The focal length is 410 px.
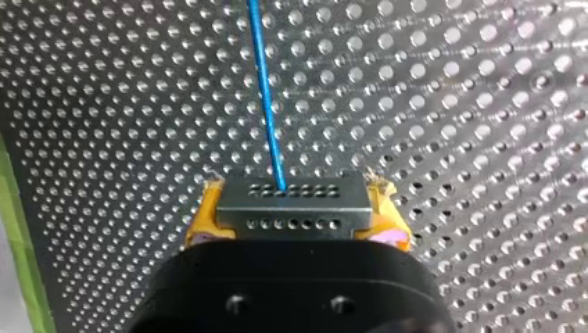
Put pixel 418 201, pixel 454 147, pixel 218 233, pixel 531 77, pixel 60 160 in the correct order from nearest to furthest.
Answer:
pixel 218 233 < pixel 531 77 < pixel 454 147 < pixel 418 201 < pixel 60 160

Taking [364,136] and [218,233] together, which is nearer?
[218,233]

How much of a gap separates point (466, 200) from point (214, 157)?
0.647 feet

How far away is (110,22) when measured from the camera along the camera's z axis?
1.113ft

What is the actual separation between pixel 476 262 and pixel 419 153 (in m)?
0.089

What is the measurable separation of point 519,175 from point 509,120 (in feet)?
0.120

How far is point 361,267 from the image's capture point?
81mm

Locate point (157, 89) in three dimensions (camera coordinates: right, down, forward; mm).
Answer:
(-112, -68, 344)

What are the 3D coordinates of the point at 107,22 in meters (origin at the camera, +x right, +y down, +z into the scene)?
(-0.151, -0.121, 0.340)

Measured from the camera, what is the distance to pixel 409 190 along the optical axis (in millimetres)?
294

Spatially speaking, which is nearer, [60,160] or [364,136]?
[364,136]

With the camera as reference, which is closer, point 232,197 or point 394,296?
point 394,296

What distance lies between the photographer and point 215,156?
34.7cm

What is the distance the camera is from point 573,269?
0.893ft

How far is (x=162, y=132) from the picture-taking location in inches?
14.02

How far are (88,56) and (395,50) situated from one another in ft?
0.853

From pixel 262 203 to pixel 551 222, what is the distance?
23.2 centimetres

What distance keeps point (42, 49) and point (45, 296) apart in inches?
11.72

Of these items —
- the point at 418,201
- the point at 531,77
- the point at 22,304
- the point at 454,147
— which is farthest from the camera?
the point at 22,304

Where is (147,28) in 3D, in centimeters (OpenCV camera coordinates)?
(-11.4, -11.3, 32.8)

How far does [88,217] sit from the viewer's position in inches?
16.78

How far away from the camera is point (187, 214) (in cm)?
37.6

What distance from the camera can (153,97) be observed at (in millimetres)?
350
